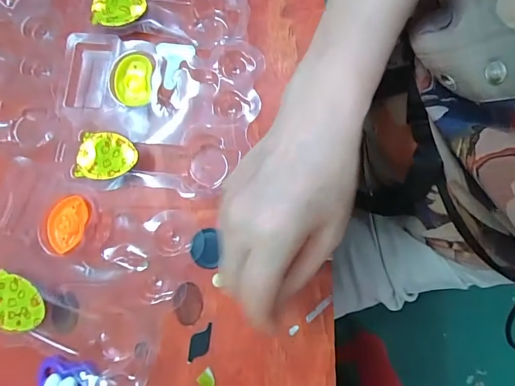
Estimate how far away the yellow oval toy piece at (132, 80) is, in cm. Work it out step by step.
Opposite edges: (133, 52), (132, 108)
Actual span ≈ 4.9 cm
Span in pixels = √((133 − 132)² + (108 − 52)²) = 56 px
Focal length ≈ 380 px
Distance = focal length × actual span ÷ span in pixels = 380 × 4.9 ÷ 56 = 33.3 cm
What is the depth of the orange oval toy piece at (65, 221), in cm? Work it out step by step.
Opposite edges: (77, 195), (55, 254)
Actual span ≈ 5.3 cm
Span in pixels = √((77 − 55)² + (254 − 195)²) = 63 px
Distance = focal length × actual span ÷ span in pixels = 380 × 5.3 ÷ 63 = 32.0 cm
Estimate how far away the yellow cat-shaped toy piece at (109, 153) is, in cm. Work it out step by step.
Opposite edges: (75, 157), (138, 157)
Actual span ≈ 5.4 cm
Span in pixels = 138 − 75 = 63 px
Distance = focal length × actual span ÷ span in pixels = 380 × 5.4 ÷ 63 = 32.6 cm
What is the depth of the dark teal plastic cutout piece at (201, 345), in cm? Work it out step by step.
Opposite edges: (211, 323), (188, 362)
Actual span ≈ 3.7 cm
Span in pixels = √((211 − 188)² + (362 − 323)²) = 45 px
Distance = focal length × actual span ÷ span in pixels = 380 × 3.7 ÷ 45 = 31.2 cm
